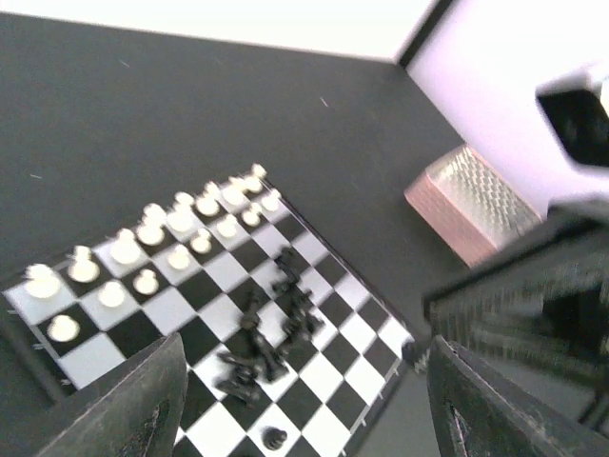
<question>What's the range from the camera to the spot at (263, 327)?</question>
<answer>32.9 cm</answer>
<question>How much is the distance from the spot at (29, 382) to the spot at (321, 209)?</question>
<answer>32.6 cm</answer>
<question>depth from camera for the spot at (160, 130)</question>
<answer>42.9 cm</answer>
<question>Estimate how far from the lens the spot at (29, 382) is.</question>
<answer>25.2 cm</answer>
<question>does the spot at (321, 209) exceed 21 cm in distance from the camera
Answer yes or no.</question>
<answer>Yes</answer>
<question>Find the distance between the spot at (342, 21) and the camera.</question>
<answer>71.6 cm</answer>
